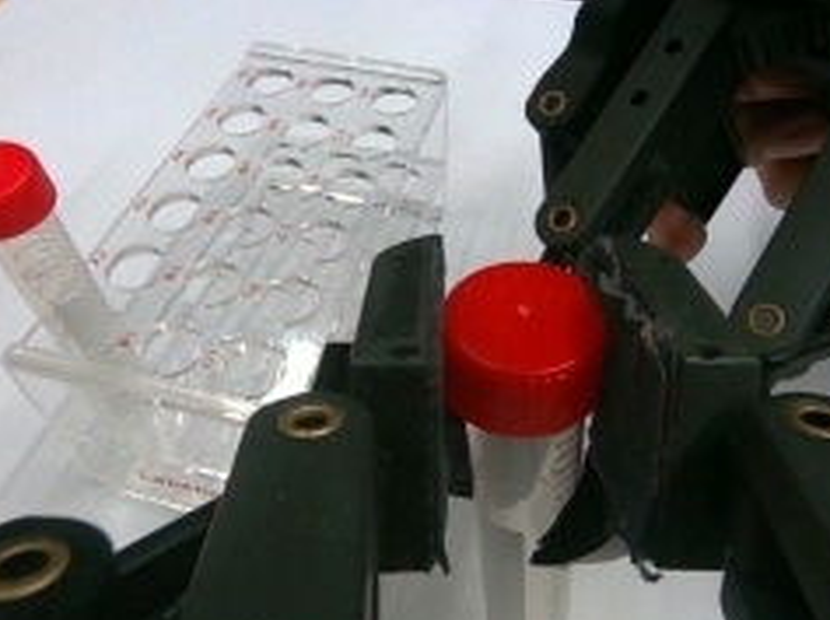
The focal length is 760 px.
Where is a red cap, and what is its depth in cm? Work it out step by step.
Position in the image: (523, 317)
Opposite edges: (525, 264), (525, 436)
Apparent span = 436 - 264 = 172 px
Real span ~ 1.9 cm
Distance from the camera = focal length * real span / apparent span = 760 * 1.9 / 172 = 8.4 cm
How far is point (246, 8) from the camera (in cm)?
44.7
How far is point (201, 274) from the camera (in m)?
0.220
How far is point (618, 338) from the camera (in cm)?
8.2
